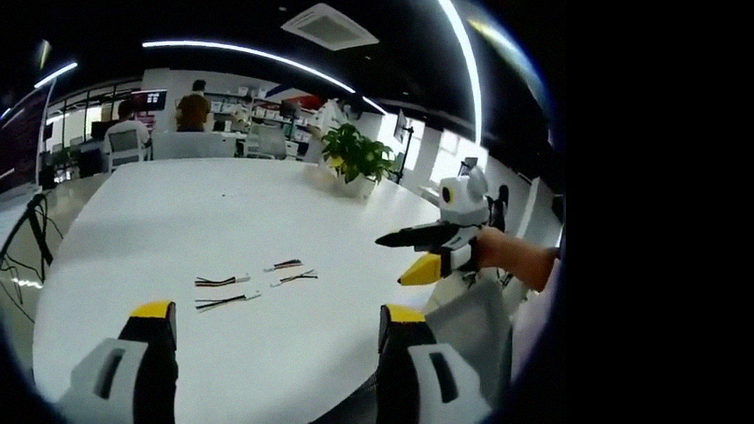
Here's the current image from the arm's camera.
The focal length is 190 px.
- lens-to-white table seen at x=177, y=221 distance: 0.402m.
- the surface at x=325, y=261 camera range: 0.383m.
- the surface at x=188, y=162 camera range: 0.887m.
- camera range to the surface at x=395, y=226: 0.638m.
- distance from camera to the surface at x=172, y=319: 0.076m.
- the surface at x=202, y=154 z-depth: 1.040m.
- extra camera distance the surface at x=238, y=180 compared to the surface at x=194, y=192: 0.171m.
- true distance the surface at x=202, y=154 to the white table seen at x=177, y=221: 0.793m.
